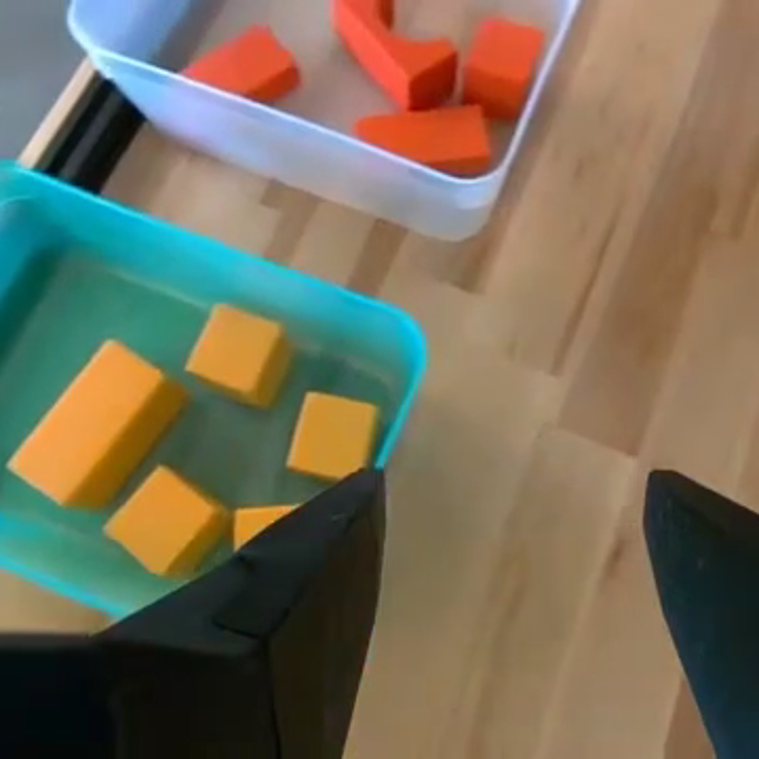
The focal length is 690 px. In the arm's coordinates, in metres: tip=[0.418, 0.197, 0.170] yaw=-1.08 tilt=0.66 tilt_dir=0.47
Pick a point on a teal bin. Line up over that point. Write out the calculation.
Teal bin: at (41, 273)
Spot straight below the gripper: (482, 566)
Gap right in the image ≈ -0.192 m
Gap up in the image ≈ 0.121 m
Image right, in the arm's axes = (cos(yaw), sin(yaw)) = (cos(-1.08), sin(-1.08)) = (0.471, -0.882)
Image up, in the arm's axes = (-sin(yaw), cos(yaw)) = (0.882, 0.471)
Move = gap right * image right + gap up * image up = -0.192 * (0.471, -0.882) + 0.121 * (0.882, 0.471) = (0.016, 0.226) m
Goal = tip + move = (0.418, 0.197) + (0.016, 0.226) = (0.434, 0.423) m
Length of the move = sqrt(0.016^2 + 0.226^2) = 0.227 m
Lined up before moving (within 0.02 m)? 0.227 >= 0.02, so no
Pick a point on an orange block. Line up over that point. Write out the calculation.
Orange block: at (251, 70)
Spot straight below the gripper: (482, 566)
Gap right in the image ≈ -0.108 m
Gap up in the image ≈ 0.221 m
Image right, in the arm's axes = (cos(yaw), sin(yaw)) = (cos(-1.08), sin(-1.08)) = (0.471, -0.882)
Image up, in the arm's axes = (-sin(yaw), cos(yaw)) = (0.882, 0.471)
Move = gap right * image right + gap up * image up = -0.108 * (0.471, -0.882) + 0.221 * (0.882, 0.471) = (0.144, 0.199) m
Goal = tip + move = (0.418, 0.197) + (0.144, 0.199) = (0.562, 0.396) m
Length of the move = sqrt(0.144^2 + 0.199^2) = 0.246 m
Lined up before moving (within 0.02 m)? 0.246 >= 0.02, so no
